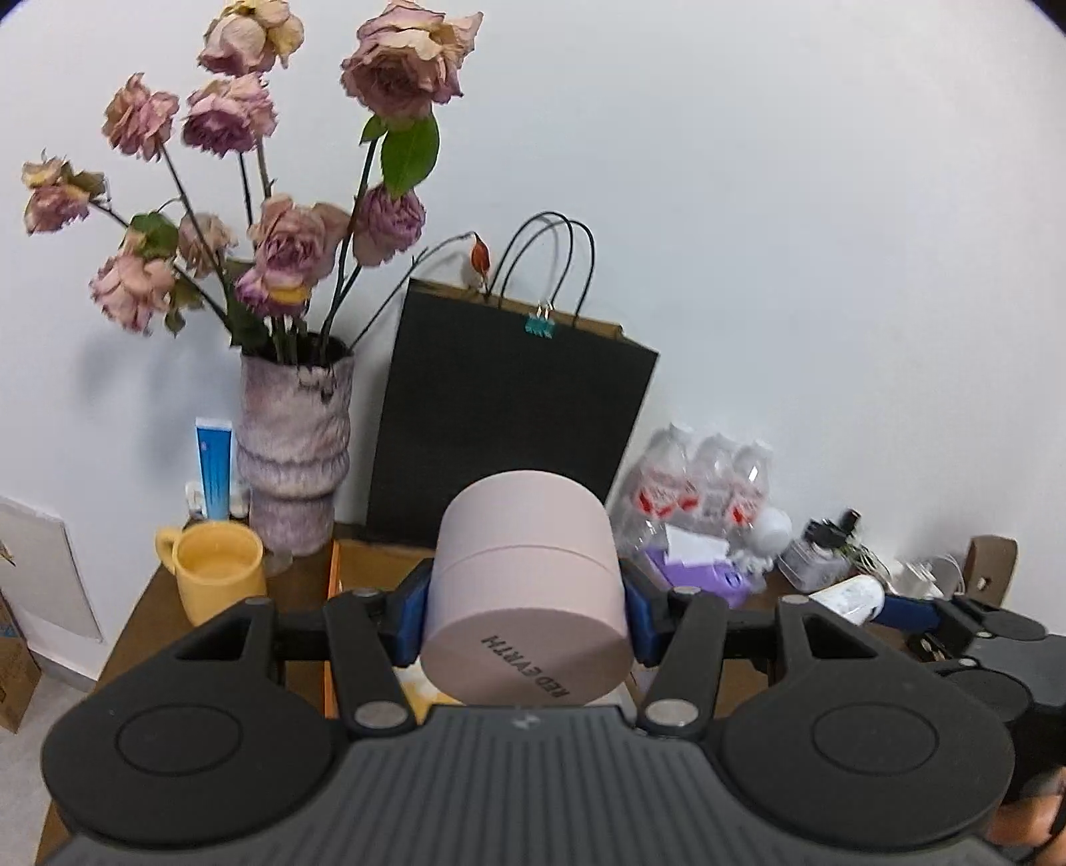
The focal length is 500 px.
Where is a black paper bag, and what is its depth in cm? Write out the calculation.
Pixel: (483, 395)
Edges: (384, 403), (625, 447)
Size in pixels = √((625 - 384)² + (447 - 403)²) = 245 px
Actual size ≈ 24.7 cm
Depth = focal length · actual size / size in pixels = 500 · 24.7 / 245 = 50.4 cm
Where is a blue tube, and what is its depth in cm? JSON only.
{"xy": [212, 434], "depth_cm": 47.0}
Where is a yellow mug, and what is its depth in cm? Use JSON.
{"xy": [216, 557], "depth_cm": 43.1}
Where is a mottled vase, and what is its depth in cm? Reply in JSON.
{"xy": [294, 431], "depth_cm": 45.3}
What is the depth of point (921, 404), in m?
0.706
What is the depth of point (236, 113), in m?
0.207
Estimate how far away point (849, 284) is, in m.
0.590
